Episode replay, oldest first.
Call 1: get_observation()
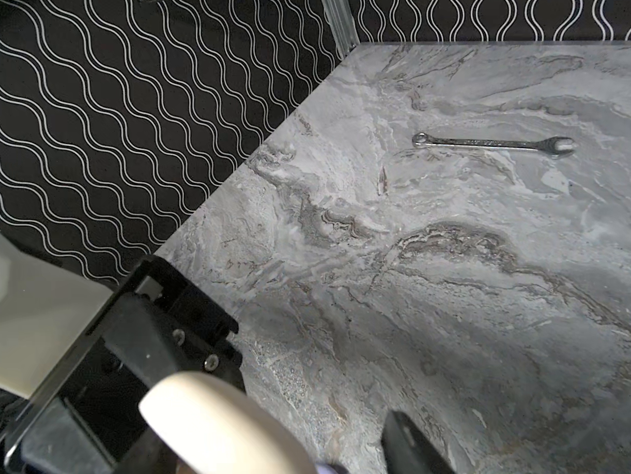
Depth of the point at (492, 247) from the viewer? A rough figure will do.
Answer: 37 centimeters
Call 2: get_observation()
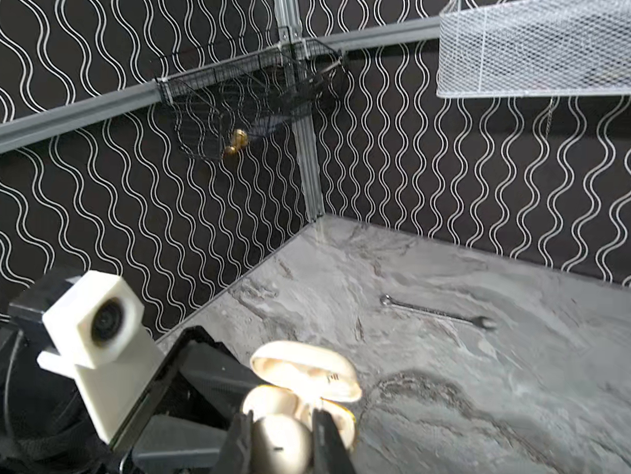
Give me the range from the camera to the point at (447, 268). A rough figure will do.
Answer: 70 centimeters
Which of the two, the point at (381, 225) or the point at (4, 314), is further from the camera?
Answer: the point at (381, 225)
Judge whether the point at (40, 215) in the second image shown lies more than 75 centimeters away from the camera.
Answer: no
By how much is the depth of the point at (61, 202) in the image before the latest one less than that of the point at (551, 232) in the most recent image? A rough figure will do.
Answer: 15 centimeters
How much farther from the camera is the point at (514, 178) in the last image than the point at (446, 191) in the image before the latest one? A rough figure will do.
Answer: 24 centimeters
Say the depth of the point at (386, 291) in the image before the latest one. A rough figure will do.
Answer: 39 centimeters
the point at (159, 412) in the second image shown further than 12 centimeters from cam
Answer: yes
